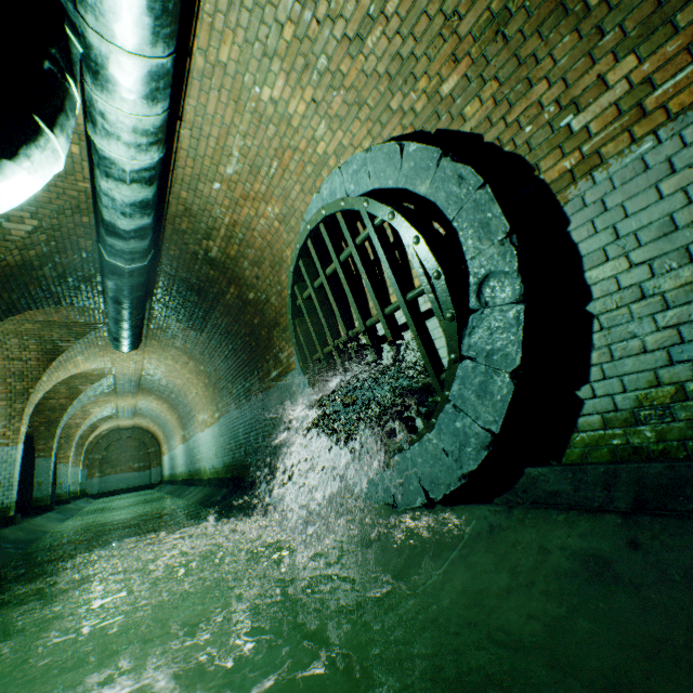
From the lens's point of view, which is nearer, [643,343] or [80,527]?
[643,343]

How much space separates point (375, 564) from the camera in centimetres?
250

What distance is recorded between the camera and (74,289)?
663 centimetres

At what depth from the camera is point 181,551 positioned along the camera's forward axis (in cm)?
480

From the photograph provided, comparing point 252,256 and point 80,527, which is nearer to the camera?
point 252,256

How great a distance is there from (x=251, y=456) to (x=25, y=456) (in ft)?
82.9

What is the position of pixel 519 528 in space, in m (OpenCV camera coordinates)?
(1.05, 1.11, 2.10)

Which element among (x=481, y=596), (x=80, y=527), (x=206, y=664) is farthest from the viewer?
(x=80, y=527)

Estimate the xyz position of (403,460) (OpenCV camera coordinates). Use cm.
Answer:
(50, 100, 304)

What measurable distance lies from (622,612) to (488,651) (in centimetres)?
55

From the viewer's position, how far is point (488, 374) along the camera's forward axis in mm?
2336

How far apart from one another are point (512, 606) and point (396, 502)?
4.99 feet

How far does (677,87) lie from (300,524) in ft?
15.2

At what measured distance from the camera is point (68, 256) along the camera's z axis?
5.69 meters

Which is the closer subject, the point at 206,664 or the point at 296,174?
the point at 206,664

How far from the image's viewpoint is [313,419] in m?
4.51

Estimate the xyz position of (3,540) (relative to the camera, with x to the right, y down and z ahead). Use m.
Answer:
(-6.20, 3.52, 6.27)

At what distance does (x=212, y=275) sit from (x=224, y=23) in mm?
4052

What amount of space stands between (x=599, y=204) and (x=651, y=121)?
1.40 ft

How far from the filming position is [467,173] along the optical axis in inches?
97.0

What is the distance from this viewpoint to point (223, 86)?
358 cm

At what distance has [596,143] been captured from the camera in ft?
6.71

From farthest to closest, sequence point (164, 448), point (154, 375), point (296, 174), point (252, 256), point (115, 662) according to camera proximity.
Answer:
point (164, 448), point (154, 375), point (252, 256), point (296, 174), point (115, 662)
